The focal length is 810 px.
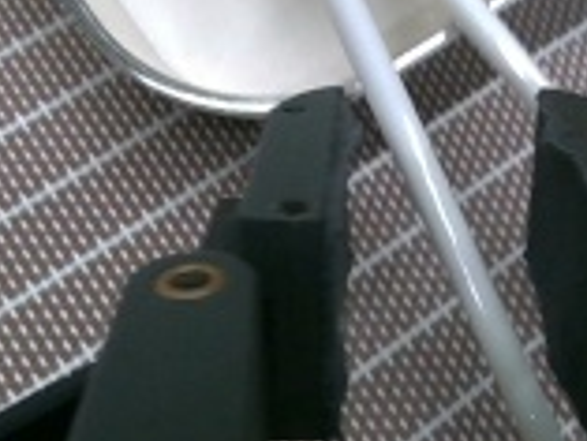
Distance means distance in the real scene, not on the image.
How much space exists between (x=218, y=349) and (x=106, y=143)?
0.247 ft

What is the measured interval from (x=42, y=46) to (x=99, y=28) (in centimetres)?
2.5

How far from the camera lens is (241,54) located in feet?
0.447

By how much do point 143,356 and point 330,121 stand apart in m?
0.039

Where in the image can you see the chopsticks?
(446, 229)

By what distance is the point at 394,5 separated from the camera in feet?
0.457

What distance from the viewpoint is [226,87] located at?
0.440ft

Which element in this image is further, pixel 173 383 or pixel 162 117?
pixel 162 117

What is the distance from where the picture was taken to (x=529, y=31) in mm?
141

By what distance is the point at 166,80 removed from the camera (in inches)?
4.57

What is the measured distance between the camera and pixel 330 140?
0.299 feet

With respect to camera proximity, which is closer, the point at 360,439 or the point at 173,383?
the point at 173,383

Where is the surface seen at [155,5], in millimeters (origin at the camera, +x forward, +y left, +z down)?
(139, 23, -36)

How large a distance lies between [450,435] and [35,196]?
0.240 ft

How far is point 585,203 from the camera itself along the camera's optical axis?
0.269 ft

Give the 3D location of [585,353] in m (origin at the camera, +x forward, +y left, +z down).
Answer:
(0.085, -0.031, 0.014)

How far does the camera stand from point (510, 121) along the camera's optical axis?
13.6 cm
